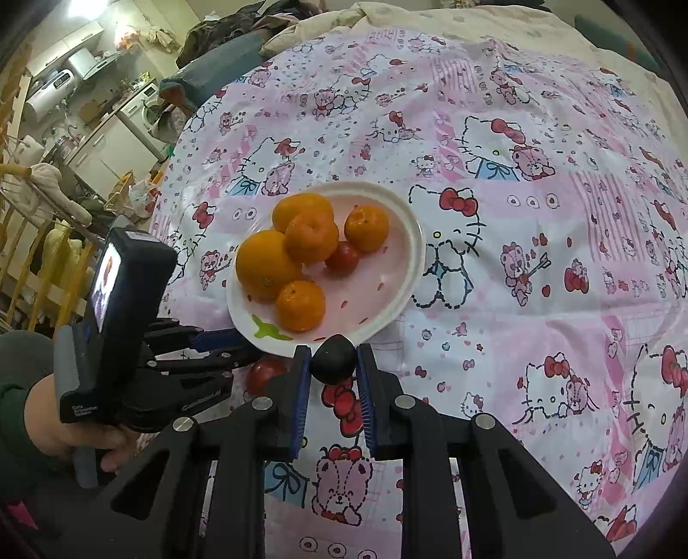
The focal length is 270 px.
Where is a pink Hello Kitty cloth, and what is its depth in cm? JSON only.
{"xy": [538, 207], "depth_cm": 19.1}
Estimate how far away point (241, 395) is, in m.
0.222
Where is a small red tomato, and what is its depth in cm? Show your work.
Position in the image: (343, 257)
Edge pixels: (333, 274), (353, 247)
Size in the image = √((353 − 333)² + (274 − 247)²) = 34 px
Real size ≈ 3.0 cm
Distance from the camera = focal length × real size ÷ size in the image = 270 × 3.0 ÷ 34 = 23.8 cm
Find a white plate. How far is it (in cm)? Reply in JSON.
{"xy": [404, 215], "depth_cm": 23.3}
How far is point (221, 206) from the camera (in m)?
0.334
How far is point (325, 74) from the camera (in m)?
0.406
